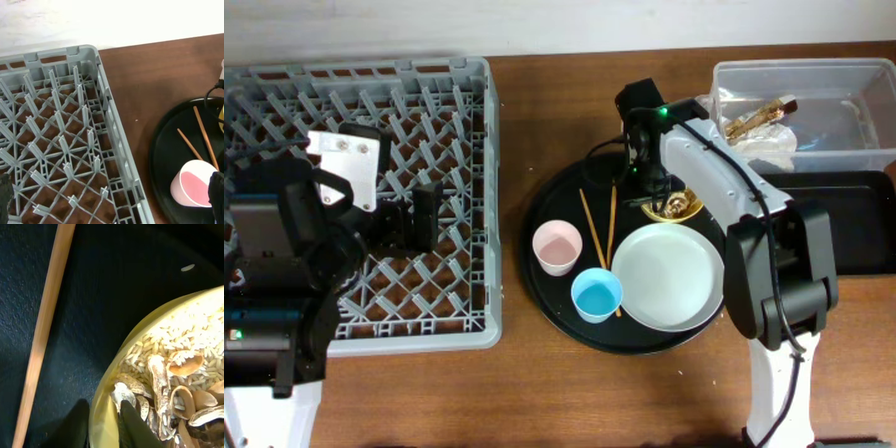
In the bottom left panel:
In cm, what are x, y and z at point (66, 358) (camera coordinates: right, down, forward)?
(-2.8, 1.3, 12.1)

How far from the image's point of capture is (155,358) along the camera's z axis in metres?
0.104

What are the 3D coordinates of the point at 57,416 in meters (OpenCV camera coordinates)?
(-0.037, 0.055, 0.136)

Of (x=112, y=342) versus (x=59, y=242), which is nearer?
(x=59, y=242)

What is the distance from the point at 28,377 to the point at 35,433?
0.160 feet

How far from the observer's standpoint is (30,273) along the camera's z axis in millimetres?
104

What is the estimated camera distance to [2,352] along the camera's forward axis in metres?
0.120

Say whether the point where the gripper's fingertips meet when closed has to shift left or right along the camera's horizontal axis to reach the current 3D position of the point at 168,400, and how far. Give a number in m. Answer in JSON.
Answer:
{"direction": "right", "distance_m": 0.034}

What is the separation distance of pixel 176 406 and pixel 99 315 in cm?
6.5

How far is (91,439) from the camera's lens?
91mm

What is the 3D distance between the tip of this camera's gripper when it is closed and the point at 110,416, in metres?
0.012

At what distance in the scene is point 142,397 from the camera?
107 mm

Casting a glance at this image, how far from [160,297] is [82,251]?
48 mm

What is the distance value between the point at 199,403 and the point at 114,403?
4.5 centimetres

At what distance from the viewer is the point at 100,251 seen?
10.1cm

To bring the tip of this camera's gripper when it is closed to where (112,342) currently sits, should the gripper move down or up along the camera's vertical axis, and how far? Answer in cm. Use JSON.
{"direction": "up", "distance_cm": 3.1}

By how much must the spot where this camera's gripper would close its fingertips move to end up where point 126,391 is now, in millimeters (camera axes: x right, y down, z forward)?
(12, -7, 8)

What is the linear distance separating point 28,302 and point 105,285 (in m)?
0.043

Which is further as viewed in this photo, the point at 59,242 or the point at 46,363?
the point at 46,363

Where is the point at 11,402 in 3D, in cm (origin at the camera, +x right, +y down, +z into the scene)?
(-6.7, 4.4, 13.2)

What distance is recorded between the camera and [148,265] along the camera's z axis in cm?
10.4

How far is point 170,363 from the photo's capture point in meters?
0.107

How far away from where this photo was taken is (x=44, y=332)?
11.4 cm

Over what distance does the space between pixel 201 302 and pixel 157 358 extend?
0.034 meters
